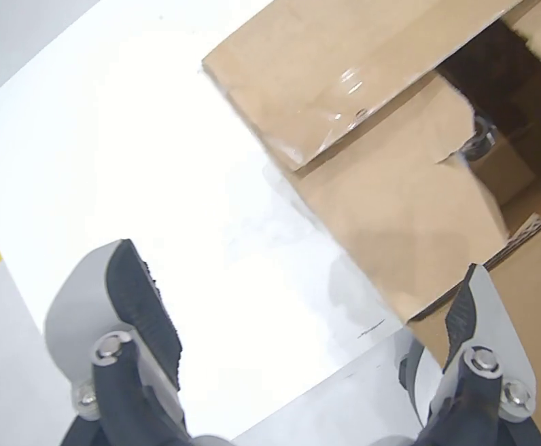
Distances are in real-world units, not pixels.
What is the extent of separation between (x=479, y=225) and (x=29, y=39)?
1740mm

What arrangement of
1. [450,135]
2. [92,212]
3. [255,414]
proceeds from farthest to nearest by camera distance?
[92,212] → [255,414] → [450,135]

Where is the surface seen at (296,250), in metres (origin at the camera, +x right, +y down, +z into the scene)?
(0.031, 0.032, 0.377)

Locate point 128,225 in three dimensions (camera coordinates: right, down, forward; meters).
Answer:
(-0.179, 0.003, 0.430)

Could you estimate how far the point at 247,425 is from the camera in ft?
1.180

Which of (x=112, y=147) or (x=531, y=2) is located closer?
(x=531, y=2)

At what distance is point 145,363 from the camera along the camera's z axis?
0.280ft

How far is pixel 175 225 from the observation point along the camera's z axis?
41.5cm

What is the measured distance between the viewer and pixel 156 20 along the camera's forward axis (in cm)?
46.5

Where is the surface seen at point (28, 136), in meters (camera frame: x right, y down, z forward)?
(-0.339, -0.122, 0.484)

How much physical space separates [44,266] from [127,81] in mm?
270

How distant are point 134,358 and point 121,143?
424 mm

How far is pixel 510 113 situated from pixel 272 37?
28.4 cm

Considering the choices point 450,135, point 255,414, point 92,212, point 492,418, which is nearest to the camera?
point 492,418

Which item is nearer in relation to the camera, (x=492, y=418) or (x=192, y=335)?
(x=492, y=418)

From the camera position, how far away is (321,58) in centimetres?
22.8

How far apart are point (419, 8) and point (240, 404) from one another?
41.2cm

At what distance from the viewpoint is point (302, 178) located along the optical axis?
0.737 feet

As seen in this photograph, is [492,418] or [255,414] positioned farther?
[255,414]

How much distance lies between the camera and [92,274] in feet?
0.308

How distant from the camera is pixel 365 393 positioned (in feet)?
2.802

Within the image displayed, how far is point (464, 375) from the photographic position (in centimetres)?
7.3
